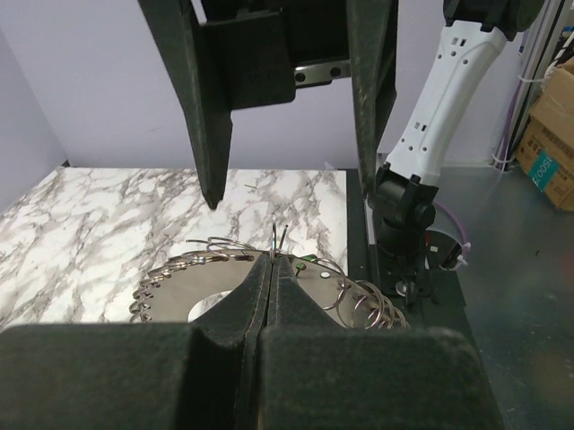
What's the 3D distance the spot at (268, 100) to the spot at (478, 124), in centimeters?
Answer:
The distance is about 66.5 centimeters.
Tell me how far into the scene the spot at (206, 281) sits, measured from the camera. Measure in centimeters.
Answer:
Maybe 16.6 centimeters.
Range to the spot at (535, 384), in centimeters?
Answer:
Roughly 39.8 centimeters.
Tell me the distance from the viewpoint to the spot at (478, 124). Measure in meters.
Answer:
The camera is 0.716 meters from the spot at (478, 124).
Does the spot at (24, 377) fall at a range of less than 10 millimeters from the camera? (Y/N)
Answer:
N
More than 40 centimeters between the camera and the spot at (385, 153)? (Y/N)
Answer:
Y
